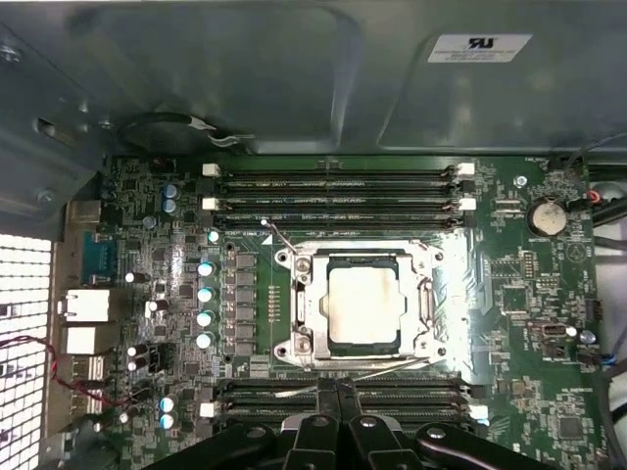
I need the actual distance from the green motherboard at (528, 294) to the point at (55, 311), not the on-screen one.
26.6 centimeters
How far is the point at (223, 356) located from the point at (434, 442)?
15.4 centimeters
Check: the point at (309, 188) nearer than 20 centimeters to camera?
nope
Who's closer to the camera, the point at (154, 414) or the point at (434, 442)?
the point at (434, 442)
If I'm looking through this camera, how far away is the point at (95, 147)?
18.8 centimeters
How far off is the green motherboard at (528, 294) from whoever took this picture?
23.2 centimeters
Which is nearest the camera out of the point at (223, 356) and the point at (222, 107)?
the point at (222, 107)
